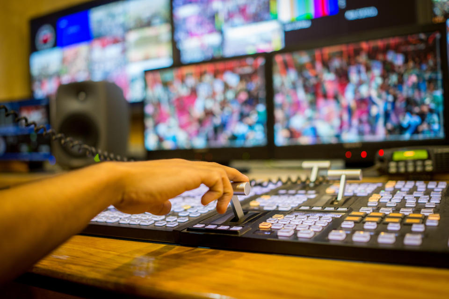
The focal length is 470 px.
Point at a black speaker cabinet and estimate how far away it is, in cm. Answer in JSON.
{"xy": [89, 120], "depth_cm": 158.5}
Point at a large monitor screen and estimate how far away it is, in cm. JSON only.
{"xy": [360, 92], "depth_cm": 136.6}
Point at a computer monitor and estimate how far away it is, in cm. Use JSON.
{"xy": [207, 110], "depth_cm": 158.4}
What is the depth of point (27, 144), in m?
2.029
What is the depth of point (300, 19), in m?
1.818
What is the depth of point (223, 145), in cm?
156.8
